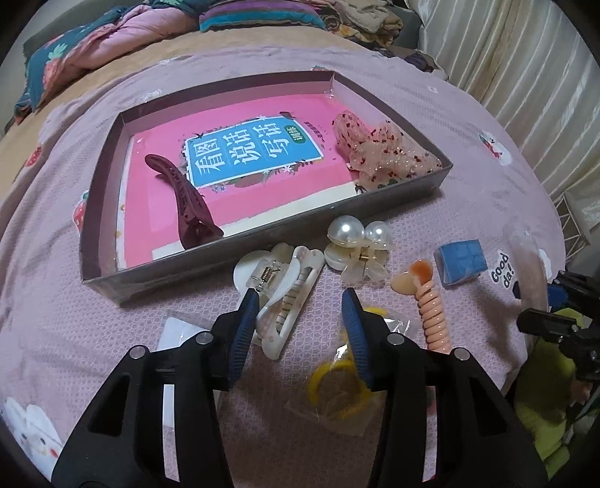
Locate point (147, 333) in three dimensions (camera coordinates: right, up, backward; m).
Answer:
(-0.096, -0.059, -0.113)

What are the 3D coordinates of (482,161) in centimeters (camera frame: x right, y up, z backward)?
(28.6, 12.2, -26.4)

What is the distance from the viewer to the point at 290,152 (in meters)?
0.205

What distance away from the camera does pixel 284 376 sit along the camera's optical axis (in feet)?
0.373

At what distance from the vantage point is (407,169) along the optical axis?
170 mm

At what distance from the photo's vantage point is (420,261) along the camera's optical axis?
14.1 centimetres

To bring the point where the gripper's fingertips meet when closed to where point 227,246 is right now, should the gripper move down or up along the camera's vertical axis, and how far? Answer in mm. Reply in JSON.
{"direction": "up", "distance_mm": 31}

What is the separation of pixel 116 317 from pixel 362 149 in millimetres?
227

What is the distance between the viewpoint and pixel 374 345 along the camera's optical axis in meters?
0.075

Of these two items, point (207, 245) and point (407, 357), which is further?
point (207, 245)

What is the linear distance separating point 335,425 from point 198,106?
338 millimetres

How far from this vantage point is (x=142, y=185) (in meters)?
0.172

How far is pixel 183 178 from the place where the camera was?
0.474 ft

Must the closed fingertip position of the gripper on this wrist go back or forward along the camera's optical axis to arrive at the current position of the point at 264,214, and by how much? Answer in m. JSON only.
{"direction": "forward", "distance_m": 0.038}

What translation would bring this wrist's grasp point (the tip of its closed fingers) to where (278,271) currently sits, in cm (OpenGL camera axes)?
(-1.2, 1.7, -0.1)

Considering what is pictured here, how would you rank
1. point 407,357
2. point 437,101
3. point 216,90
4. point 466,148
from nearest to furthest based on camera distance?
point 407,357, point 216,90, point 466,148, point 437,101

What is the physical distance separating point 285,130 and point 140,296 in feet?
0.661

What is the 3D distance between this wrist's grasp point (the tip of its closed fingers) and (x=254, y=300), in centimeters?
3.1

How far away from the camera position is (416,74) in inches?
18.00

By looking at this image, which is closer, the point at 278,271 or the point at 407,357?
the point at 407,357

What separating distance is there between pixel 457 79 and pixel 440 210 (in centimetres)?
169.0

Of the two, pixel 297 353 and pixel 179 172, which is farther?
pixel 179 172

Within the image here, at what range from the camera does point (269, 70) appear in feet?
1.054

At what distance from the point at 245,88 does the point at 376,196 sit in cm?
22.8

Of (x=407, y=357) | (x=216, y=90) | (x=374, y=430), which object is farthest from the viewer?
(x=216, y=90)

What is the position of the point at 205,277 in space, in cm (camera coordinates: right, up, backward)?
(-6.0, -2.4, -13.7)

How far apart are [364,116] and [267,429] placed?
32.7 cm
